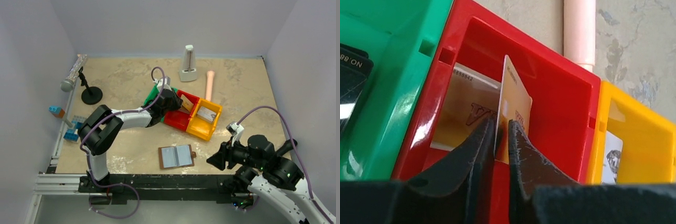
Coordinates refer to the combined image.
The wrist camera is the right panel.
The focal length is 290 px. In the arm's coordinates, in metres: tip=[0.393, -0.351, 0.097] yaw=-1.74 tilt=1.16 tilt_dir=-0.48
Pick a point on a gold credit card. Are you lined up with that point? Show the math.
Gold credit card: at (515, 102)
Spot straight below the gripper: (500, 126)
Error right in the image ≈ 0.022 m
Error up in the image ≈ 0.016 m
Image right, in the arm's axes = (cos(yaw), sin(yaw)) = (cos(-1.74), sin(-1.74)) = (-0.168, -0.986)
Image up, in the arm's axes = (-sin(yaw), cos(yaw)) = (0.986, -0.168)
Move = error right * image right + error up * image up = 0.022 * (-0.168, -0.986) + 0.016 * (0.986, -0.168) = (0.012, -0.024) m
Target = tip + move = (0.393, -0.351) + (0.012, -0.024) = (0.405, -0.375) m
Distance to move = sqrt(0.012^2 + (-0.024)^2) = 0.027 m
Lined up (within 0.02 m)? 0.027 >= 0.02, so no
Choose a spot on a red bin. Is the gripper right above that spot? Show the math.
Red bin: at (563, 98)
Spot straight below the gripper: (500, 126)
Error right in the image ≈ 0.070 m
Error up in the image ≈ 0.024 m
Image right, in the arm's axes = (cos(yaw), sin(yaw)) = (cos(-1.74), sin(-1.74)) = (-0.168, -0.986)
Image up, in the arm's axes = (-sin(yaw), cos(yaw)) = (0.986, -0.168)
Move = error right * image right + error up * image up = 0.070 * (-0.168, -0.986) + 0.024 * (0.986, -0.168) = (0.012, -0.073) m
Target = tip + move = (0.393, -0.351) + (0.012, -0.073) = (0.405, -0.424) m
Distance to move = sqrt(0.012^2 + (-0.073)^2) = 0.074 m
Lined up (within 0.02 m)? 0.074 >= 0.02, so no
